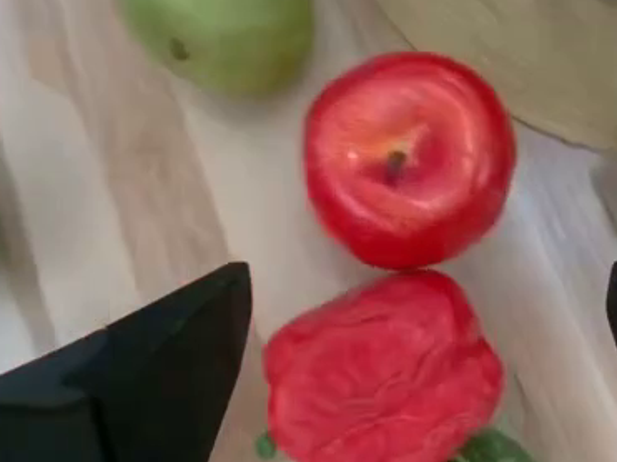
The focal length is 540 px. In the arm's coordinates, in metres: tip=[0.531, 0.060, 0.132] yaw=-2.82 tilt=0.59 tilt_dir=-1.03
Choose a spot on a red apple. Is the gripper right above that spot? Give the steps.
Red apple: at (408, 155)
Where the gripper would land: (440, 294)
Error right in the picture ≈ -0.009 m
Error up in the picture ≈ 0.044 m
Picture right, in the arm's axes = (cos(yaw), sin(yaw)) = (cos(-2.82), sin(-2.82)) = (-0.949, -0.316)
Picture up, in the arm's axes = (-sin(yaw), cos(yaw)) = (0.316, -0.949)
Move = error right × picture right + error up × picture up = -0.009 × (-0.949, -0.316) + 0.044 × (0.316, -0.949) = (0.022, -0.039) m
Goal = tip + move = (0.531, 0.060) + (0.022, -0.039) = (0.553, 0.021) m
Length of the move = √(0.022² + (-0.039)²) = 0.045 m
Lined up (within 0.02 m)? 0.045 ≥ 0.02, so no
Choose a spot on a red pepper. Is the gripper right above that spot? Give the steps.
Red pepper: at (381, 379)
Where the gripper would land: (440, 294)
Error right in the picture ≈ -0.019 m
Error up in the picture ≈ -0.028 m
Picture right, in the arm's axes = (cos(yaw), sin(yaw)) = (cos(-2.82), sin(-2.82)) = (-0.949, -0.316)
Picture up, in the arm's axes = (-sin(yaw), cos(yaw)) = (0.316, -0.949)
Move = error right × picture right + error up × picture up = -0.019 × (-0.949, -0.316) + (-0.028) × (0.316, -0.949) = (0.009, 0.033) m
Goal = tip + move = (0.531, 0.060) + (0.009, 0.033) = (0.540, 0.093) m
Length of the move = √(0.009² + 0.033²) = 0.034 m
Lined up (within 0.02 m)? 0.034 ≥ 0.02, so no
